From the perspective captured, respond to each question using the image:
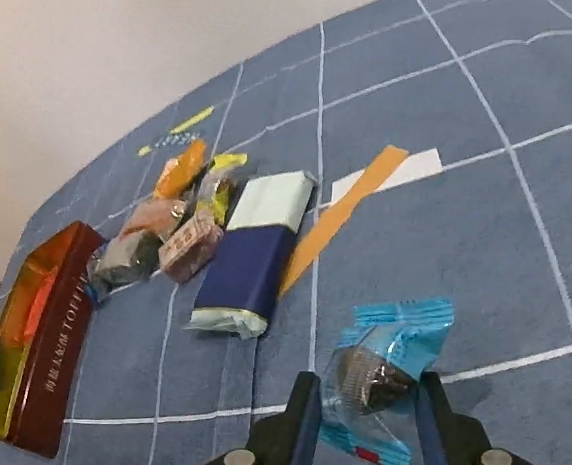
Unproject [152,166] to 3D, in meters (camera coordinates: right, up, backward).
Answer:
(-0.172, 0.086, -0.492)

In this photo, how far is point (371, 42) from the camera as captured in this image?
1.281 ft

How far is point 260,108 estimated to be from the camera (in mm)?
415

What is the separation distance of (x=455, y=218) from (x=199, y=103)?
44.1 centimetres

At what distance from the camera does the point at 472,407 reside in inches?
5.48

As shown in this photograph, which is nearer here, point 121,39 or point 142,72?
point 121,39

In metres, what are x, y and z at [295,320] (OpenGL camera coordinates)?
(0.005, -0.048, -0.218)

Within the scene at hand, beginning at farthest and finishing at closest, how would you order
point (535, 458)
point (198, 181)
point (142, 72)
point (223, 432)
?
point (142, 72), point (198, 181), point (223, 432), point (535, 458)

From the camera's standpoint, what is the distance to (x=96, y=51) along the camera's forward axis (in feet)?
1.806

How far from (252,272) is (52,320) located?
0.227 metres

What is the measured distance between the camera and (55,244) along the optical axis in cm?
44.1

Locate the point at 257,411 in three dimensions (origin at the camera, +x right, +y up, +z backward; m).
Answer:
(-0.017, -0.092, -0.195)

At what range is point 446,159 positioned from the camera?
9.05 inches

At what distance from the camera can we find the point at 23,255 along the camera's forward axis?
2.261ft

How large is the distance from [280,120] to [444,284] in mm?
245

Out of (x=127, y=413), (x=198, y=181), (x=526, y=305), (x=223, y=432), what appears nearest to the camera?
(x=526, y=305)

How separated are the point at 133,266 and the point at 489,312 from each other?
0.273 meters

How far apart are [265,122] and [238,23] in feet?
0.770

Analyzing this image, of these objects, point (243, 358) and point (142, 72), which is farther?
point (142, 72)

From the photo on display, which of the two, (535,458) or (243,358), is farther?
(243,358)

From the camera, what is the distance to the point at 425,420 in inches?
3.65

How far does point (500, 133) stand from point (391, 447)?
19.9 cm

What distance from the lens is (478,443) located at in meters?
0.074
